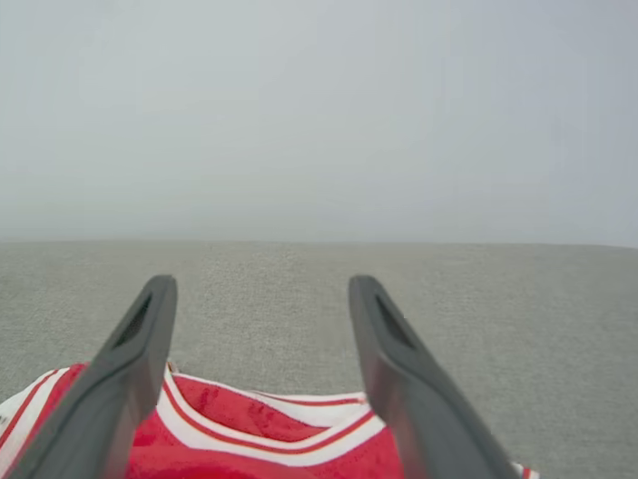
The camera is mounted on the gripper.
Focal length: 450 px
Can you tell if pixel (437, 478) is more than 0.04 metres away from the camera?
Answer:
Yes.
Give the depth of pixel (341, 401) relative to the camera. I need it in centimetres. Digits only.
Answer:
28.0
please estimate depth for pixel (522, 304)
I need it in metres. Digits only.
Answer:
0.381
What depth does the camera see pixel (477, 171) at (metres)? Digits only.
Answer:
0.610
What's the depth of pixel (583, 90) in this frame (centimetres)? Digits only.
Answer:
56.1
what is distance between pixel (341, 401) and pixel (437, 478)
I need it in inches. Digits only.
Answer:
8.8
